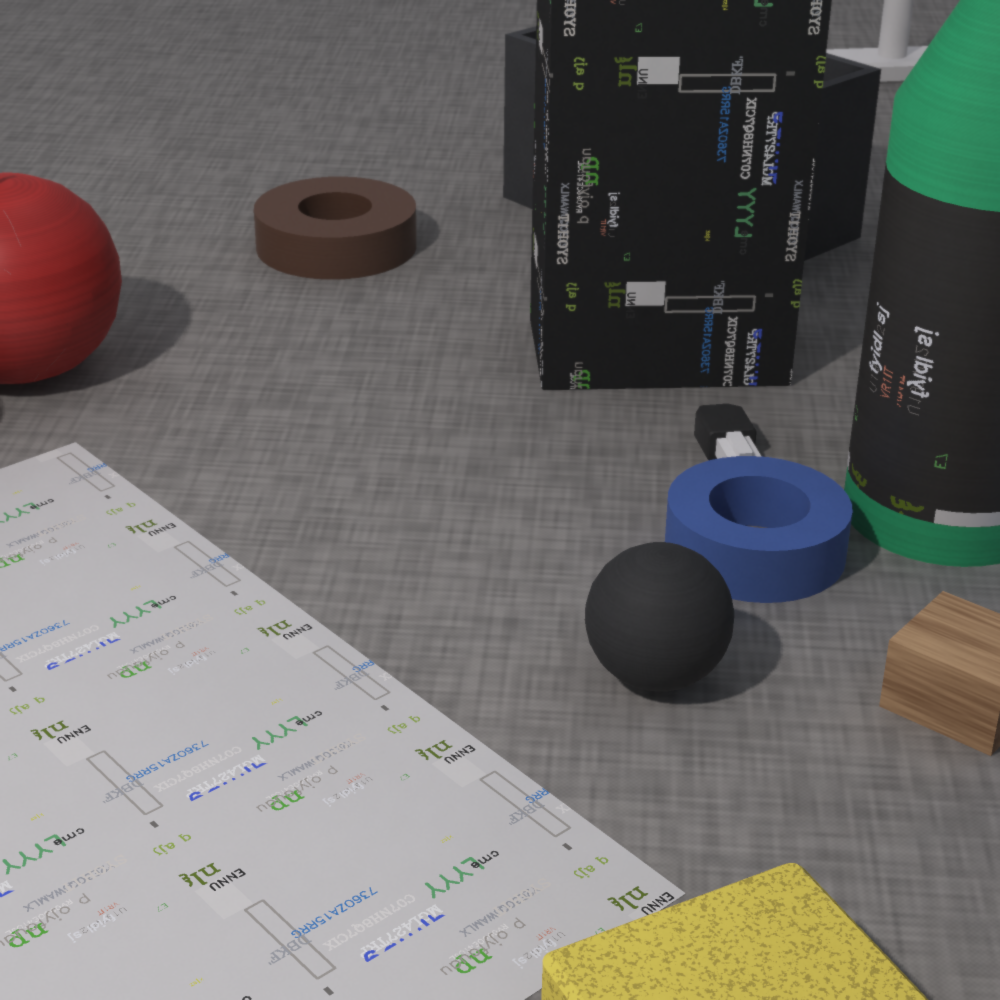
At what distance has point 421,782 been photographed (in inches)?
18.81

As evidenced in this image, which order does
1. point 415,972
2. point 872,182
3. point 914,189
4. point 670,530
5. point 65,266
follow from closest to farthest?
1. point 415,972
2. point 914,189
3. point 670,530
4. point 65,266
5. point 872,182

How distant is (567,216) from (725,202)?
56 millimetres

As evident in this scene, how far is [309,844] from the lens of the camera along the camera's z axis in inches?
17.98

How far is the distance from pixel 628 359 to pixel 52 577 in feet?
0.75

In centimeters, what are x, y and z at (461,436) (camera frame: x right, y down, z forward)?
(-1.4, -2.3, 64.0)

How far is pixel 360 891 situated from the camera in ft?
1.45

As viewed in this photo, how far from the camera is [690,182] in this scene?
0.63 m

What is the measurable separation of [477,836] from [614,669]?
2.66 inches

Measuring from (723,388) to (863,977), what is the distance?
329 millimetres

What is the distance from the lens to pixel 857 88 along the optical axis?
754 millimetres

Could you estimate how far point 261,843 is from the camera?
1.499 feet

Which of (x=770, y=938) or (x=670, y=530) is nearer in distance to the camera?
(x=770, y=938)

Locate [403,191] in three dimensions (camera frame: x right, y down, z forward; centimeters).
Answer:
(-4.2, -13.6, 79.0)

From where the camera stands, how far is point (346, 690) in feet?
1.68

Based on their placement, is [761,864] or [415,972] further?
[761,864]

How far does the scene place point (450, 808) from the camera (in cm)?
46.9
